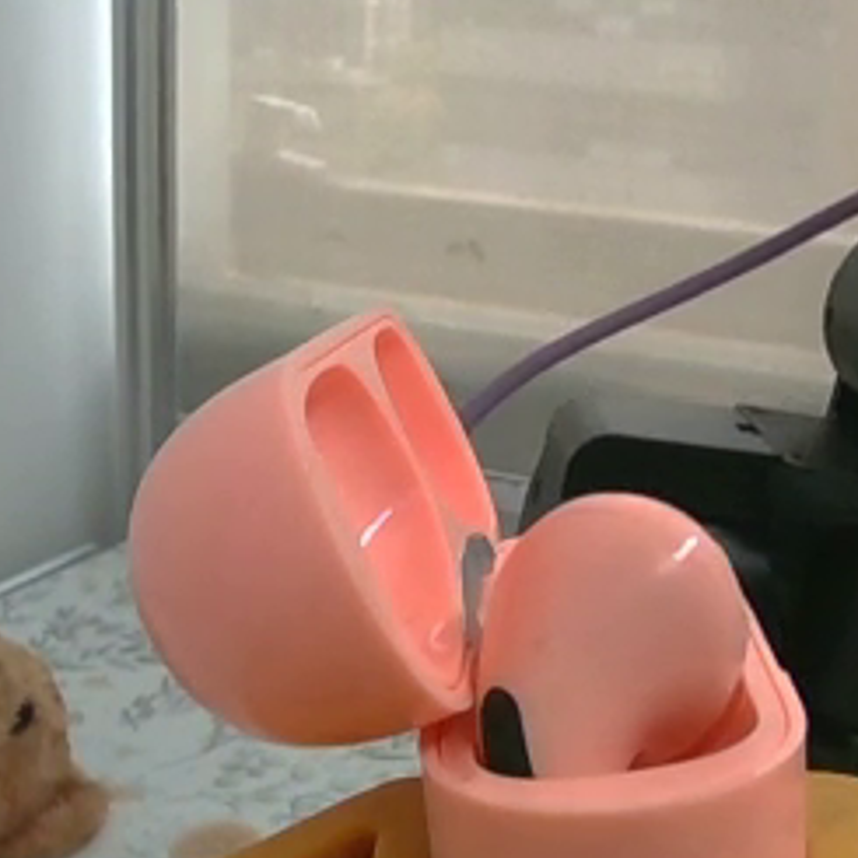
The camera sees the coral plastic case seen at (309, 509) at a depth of 7 centimeters.
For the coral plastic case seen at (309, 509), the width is 2 centimeters.
